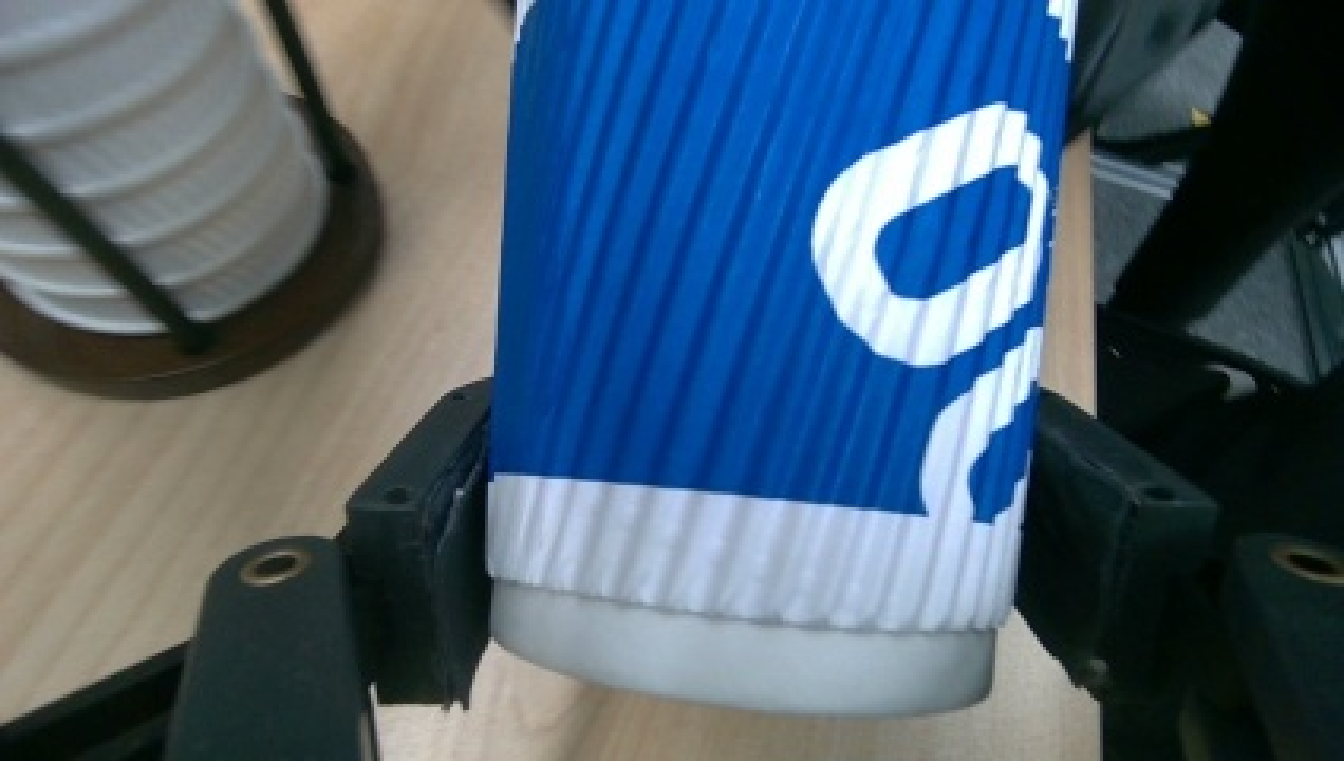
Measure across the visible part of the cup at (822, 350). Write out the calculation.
Actual span ≈ 5.1 cm
Edges: (500, 331), (1038, 363)
Span in pixels = √((1038 - 500)² + (363 - 331)²) = 539 px
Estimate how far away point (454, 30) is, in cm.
25.8
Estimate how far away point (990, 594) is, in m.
0.06
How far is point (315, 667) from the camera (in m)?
0.05
